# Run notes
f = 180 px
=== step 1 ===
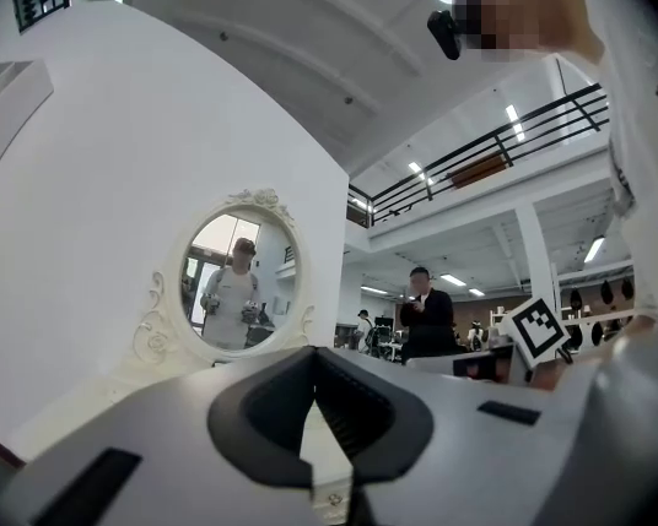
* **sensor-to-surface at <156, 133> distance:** 19 inches.
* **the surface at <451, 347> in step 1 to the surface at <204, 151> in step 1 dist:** 75 inches.
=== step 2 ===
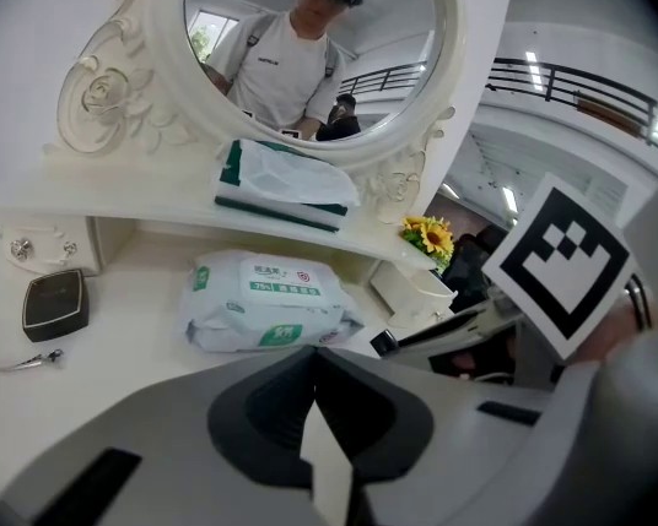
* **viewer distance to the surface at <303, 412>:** 3 inches.
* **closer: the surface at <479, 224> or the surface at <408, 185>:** The surface at <408, 185>.
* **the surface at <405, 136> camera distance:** 12 inches.
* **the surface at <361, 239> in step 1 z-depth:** 134 inches.
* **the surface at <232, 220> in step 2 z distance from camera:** 6 inches.
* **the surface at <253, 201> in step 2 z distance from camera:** 7 inches.
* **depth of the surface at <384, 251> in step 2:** 11 inches.
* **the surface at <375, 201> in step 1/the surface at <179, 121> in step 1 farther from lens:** The surface at <375, 201> in step 1.
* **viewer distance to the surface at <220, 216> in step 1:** 25 inches.
